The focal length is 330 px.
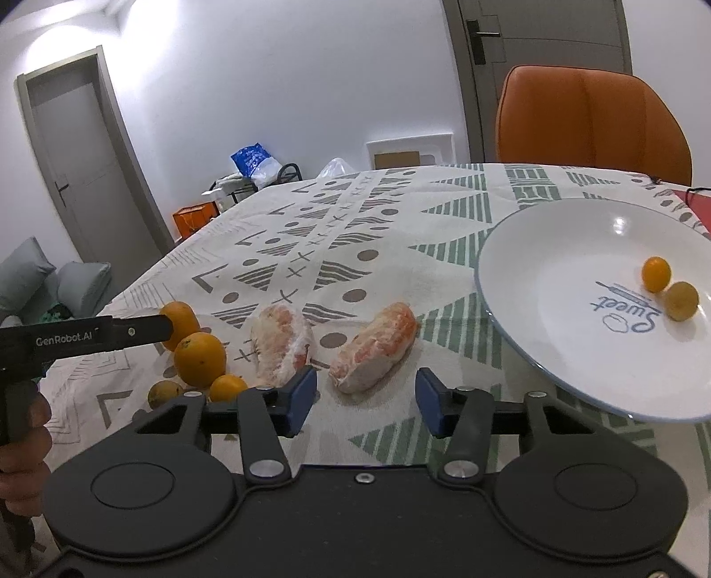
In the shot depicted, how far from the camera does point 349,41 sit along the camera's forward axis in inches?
51.98

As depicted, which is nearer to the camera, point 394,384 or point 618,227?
point 394,384

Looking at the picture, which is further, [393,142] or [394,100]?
[393,142]

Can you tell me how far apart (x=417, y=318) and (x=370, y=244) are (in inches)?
4.11

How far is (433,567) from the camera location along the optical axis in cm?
3.4

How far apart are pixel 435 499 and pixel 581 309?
0.185 metres

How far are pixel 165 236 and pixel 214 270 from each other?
2.634 m

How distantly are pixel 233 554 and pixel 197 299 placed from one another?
12.37 inches

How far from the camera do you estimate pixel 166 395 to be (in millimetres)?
181

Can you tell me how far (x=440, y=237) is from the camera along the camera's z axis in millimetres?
289

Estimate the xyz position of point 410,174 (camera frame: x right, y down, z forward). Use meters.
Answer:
(0.066, -0.171, 0.456)

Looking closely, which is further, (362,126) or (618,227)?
(362,126)

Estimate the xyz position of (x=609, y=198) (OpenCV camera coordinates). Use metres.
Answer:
(0.273, -0.106, 0.287)

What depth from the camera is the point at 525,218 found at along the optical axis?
0.731ft

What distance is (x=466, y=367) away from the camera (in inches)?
6.91

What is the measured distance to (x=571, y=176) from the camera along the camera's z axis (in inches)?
13.81

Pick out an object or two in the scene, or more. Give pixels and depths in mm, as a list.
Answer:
- orange chair (591, 125): 526 mm
- white plate (556, 285): 201 mm

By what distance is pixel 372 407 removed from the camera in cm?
17.0
